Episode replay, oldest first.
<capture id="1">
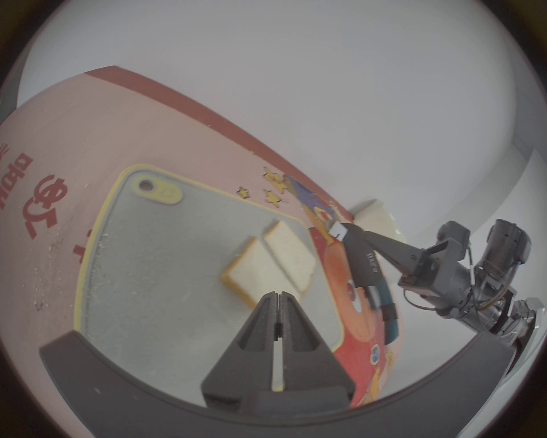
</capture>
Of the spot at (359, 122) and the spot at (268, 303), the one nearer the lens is the spot at (268, 303).
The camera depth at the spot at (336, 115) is 30.5 centimetres.
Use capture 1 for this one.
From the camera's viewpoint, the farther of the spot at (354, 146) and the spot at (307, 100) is the spot at (354, 146).
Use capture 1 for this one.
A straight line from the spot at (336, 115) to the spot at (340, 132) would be 5.0 centimetres long.
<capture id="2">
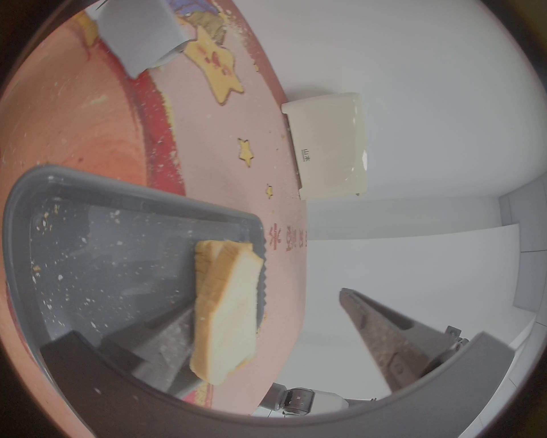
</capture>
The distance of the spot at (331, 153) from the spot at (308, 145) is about 5.6 centimetres.
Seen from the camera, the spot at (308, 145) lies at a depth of 31.1 centimetres.
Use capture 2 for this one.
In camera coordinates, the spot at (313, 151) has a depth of 31.4 centimetres.
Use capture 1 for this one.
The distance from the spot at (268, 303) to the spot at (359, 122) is 44.5 centimetres.
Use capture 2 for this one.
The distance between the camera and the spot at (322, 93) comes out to 26.0 centimetres.
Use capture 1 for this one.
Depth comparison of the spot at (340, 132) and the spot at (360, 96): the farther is the spot at (340, 132).
